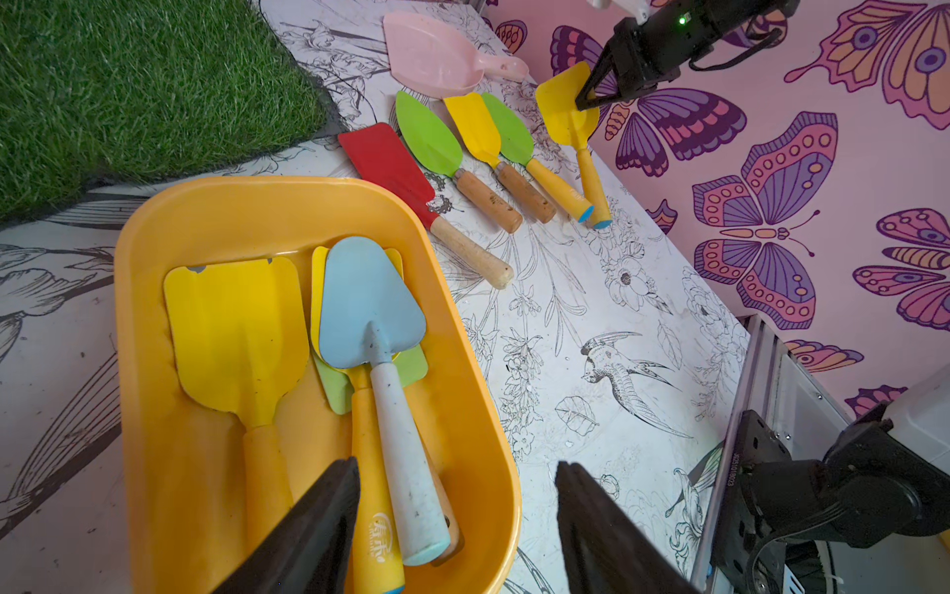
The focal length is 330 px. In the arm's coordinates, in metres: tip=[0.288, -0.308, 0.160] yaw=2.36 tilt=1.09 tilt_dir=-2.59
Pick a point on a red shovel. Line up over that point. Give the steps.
Red shovel: at (381, 157)
Going straight down, the gripper lands at: (375, 498)
Error right in the picture ≈ -0.029 m
Error up in the picture ≈ 0.262 m
Picture right, in the arm's axes = (cos(yaw), sin(yaw)) = (cos(2.36), sin(2.36)) = (-0.710, 0.704)
Picture up, in the arm's axes = (-sin(yaw), cos(yaw)) = (-0.704, -0.710)
Move = error right × picture right + error up × picture up = -0.029 × (-0.710, 0.704) + 0.262 × (-0.704, -0.710) = (-0.164, -0.206) m
Target = tip + move = (0.288, -0.308) + (-0.164, -0.206) = (0.124, -0.514) m
Length of the move = √((-0.164)² + (-0.206)²) = 0.263 m
Lined up already (within 0.02 m)? 0.263 ≥ 0.02, so no
